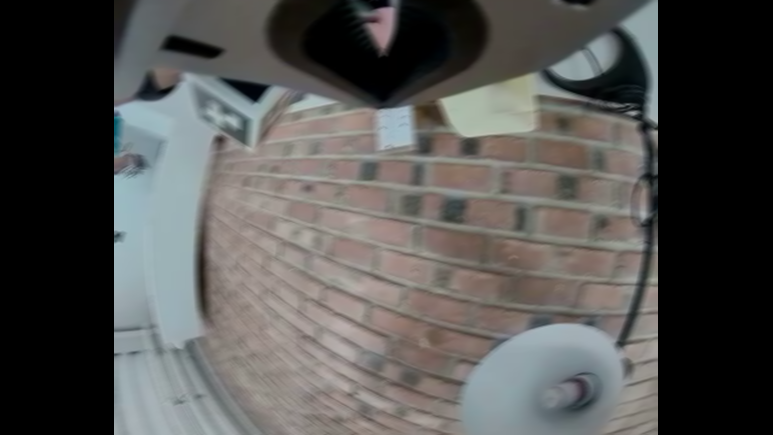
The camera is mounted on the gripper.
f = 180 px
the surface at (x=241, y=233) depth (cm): 58
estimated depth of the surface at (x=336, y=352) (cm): 38
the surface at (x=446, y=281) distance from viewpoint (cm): 30
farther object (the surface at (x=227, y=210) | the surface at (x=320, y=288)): surface at (x=227, y=210)
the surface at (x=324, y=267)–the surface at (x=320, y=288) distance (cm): 5
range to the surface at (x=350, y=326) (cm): 37
